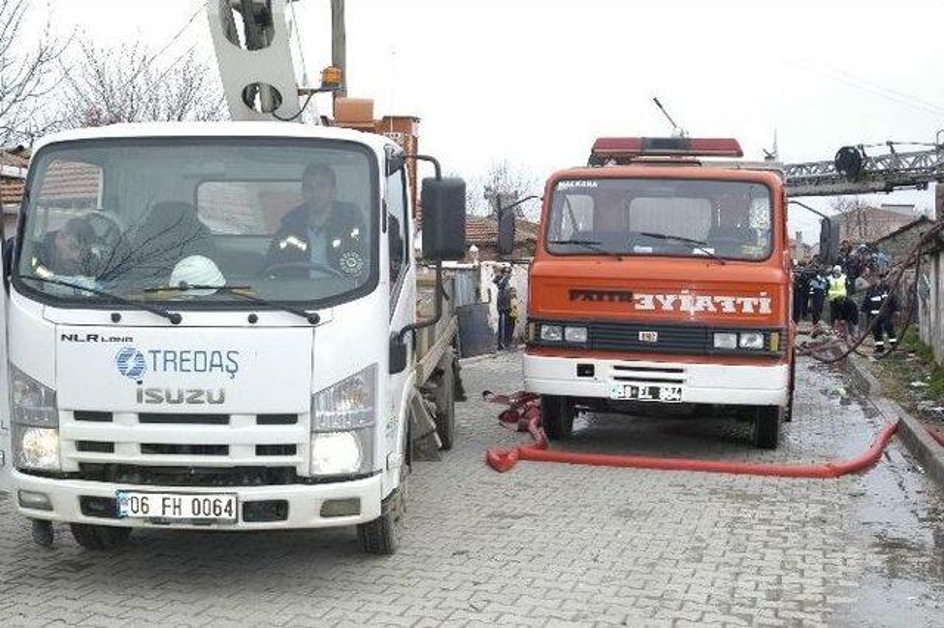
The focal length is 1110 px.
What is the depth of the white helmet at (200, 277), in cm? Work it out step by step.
Edges: (168, 280), (226, 280)
Real span ≈ 28.7 cm
Span in pixels = 226 - 168 = 58 px
Depth = focal length × real span / span in pixels = 1110 × 28.7 / 58 = 549.3 cm
